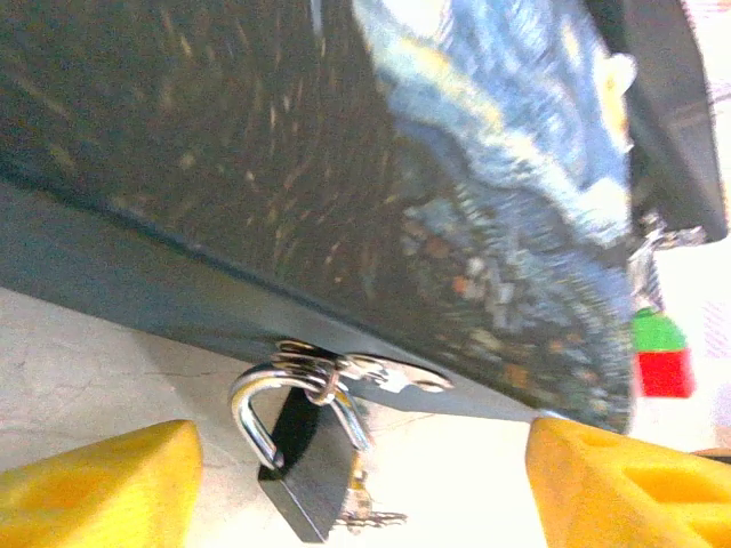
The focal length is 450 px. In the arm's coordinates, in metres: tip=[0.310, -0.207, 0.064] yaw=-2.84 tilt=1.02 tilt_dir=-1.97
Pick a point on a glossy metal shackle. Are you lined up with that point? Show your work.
Glossy metal shackle: at (243, 408)
Going straight down, the gripper lands at: (291, 437)
Gap right in the picture ≈ -0.019 m
Gap up in the picture ≈ 0.008 m
Picture right, in the arm's axes = (cos(yaw), sin(yaw)) = (cos(-2.84), sin(-2.84)) = (-0.955, -0.297)
Picture up, in the arm's axes = (-sin(yaw), cos(yaw)) = (0.297, -0.955)
Move = gap right × picture right + gap up × picture up = -0.019 × (-0.955, -0.297) + 0.008 × (0.297, -0.955) = (0.021, -0.002) m
New position = tip + move = (0.310, -0.207) + (0.021, -0.002) = (0.331, -0.209) m
Length of the move = √(0.021² + (-0.002)²) = 0.021 m
Lined up (within 0.02 m)? 0.021 ≥ 0.02, so no
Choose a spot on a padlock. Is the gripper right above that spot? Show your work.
Padlock: at (303, 480)
Going straight down, the gripper lands at: (291, 437)
Gap right in the picture ≈ 0.002 m
Gap up in the picture ≈ -0.009 m
Picture right, in the arm's axes = (cos(yaw), sin(yaw)) = (cos(-2.84), sin(-2.84)) = (-0.955, -0.297)
Picture up, in the arm's axes = (-sin(yaw), cos(yaw)) = (0.297, -0.955)
Move = gap right × picture right + gap up × picture up = 0.002 × (-0.955, -0.297) + (-0.009) × (0.297, -0.955) = (-0.005, 0.008) m
New position = tip + move = (0.310, -0.207) + (-0.005, 0.008) = (0.305, -0.199) m
Length of the move = √((-0.005)² + 0.008²) = 0.009 m
Lined up (within 0.02 m)? 0.009 < 0.02, so yes
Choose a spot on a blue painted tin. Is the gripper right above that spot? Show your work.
Blue painted tin: at (286, 137)
Going straight down, the gripper lands at: (291, 437)
Gap right in the picture ≈ -0.044 m
Gap up in the picture ≈ 0.040 m
Picture right, in the arm's axes = (cos(yaw), sin(yaw)) = (cos(-2.84), sin(-2.84)) = (-0.955, -0.297)
Picture up, in the arm's axes = (-sin(yaw), cos(yaw)) = (0.297, -0.955)
Move = gap right × picture right + gap up × picture up = -0.044 × (-0.955, -0.297) + 0.040 × (0.297, -0.955) = (0.054, -0.025) m
New position = tip + move = (0.310, -0.207) + (0.054, -0.025) = (0.364, -0.232) m
Length of the move = √(0.054² + (-0.025)²) = 0.060 m
Lined up (within 0.02 m)? 0.060 ≥ 0.02, so no
